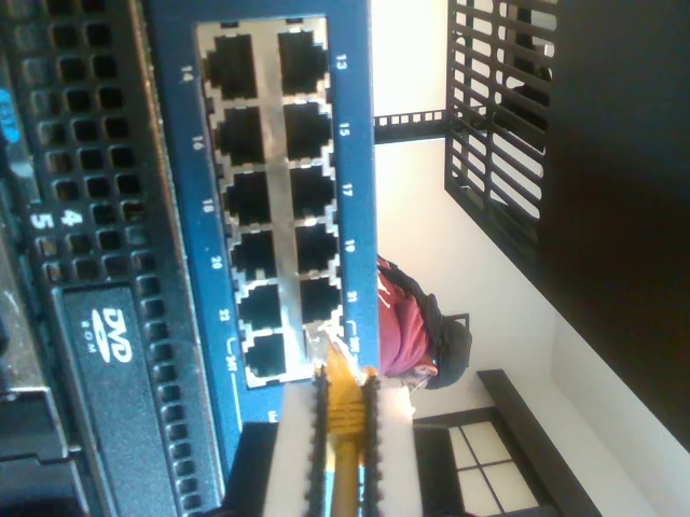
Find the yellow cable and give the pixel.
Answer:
[345,421]

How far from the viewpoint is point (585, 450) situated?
4078 mm

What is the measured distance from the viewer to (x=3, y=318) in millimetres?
131

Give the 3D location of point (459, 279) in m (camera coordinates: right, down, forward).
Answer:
(0.696, 0.155, 4.275)

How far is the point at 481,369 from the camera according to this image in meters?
4.71

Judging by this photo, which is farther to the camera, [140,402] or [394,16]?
[394,16]

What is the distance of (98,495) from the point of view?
15.8 cm

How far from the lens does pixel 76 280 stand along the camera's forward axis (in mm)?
134

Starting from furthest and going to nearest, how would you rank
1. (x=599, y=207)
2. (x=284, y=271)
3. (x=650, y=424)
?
(x=650, y=424), (x=599, y=207), (x=284, y=271)

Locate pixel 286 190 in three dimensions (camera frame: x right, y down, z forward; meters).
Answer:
(-0.015, -0.015, 0.145)

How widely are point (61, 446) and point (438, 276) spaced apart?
4.13 metres

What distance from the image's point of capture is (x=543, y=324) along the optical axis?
4.55 metres

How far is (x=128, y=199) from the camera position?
13.0cm

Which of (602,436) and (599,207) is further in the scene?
(602,436)

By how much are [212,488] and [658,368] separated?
0.23 metres

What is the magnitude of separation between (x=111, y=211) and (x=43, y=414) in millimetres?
50

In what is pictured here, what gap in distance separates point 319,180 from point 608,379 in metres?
4.08

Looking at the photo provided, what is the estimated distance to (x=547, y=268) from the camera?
41.9 centimetres
